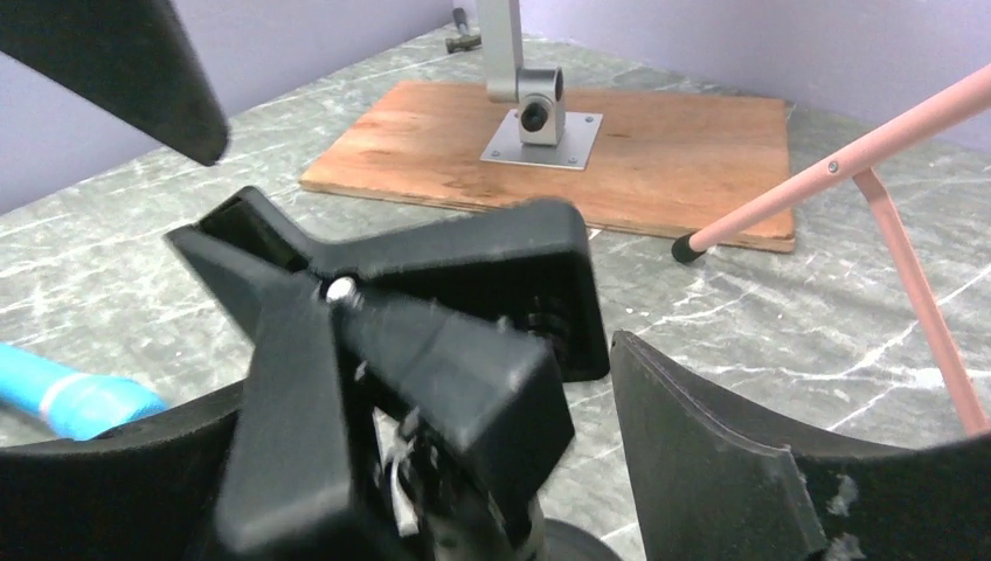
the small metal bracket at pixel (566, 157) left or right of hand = right
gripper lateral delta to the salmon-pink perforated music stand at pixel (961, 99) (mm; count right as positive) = 165
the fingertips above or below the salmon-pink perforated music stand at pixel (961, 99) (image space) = below
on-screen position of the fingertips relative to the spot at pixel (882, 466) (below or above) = above
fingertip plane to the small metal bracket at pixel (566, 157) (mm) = 306
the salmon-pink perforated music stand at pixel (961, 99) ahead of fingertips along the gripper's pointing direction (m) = 0.08
